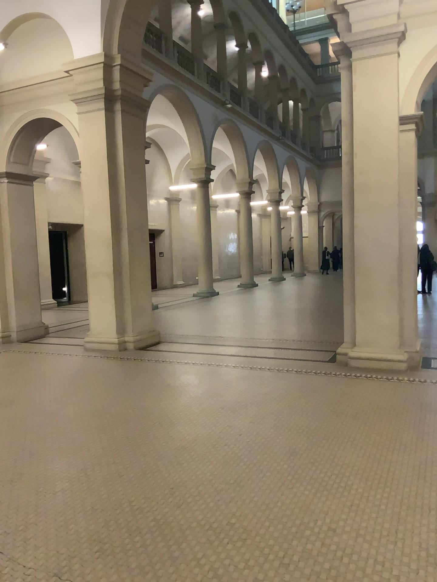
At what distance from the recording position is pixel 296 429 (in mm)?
4145

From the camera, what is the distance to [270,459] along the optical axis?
11.8 feet

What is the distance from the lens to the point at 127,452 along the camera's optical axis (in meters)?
3.79

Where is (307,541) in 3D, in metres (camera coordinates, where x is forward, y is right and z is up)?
(2.57, 0.48, -1.37)

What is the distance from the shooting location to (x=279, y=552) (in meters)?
2.49

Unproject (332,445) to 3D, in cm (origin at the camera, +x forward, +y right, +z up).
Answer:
(379, 90, -127)

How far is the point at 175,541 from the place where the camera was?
8.58 ft

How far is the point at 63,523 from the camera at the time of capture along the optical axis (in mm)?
2828

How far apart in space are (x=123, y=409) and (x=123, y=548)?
2.27 metres

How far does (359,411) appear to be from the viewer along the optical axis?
4.50 meters

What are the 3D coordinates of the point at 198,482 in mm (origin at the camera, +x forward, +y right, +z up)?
(3268, -132, -1339)

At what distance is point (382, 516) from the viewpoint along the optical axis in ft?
9.14

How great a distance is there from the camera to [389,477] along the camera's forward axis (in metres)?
3.24

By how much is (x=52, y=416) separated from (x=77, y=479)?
56.1 inches
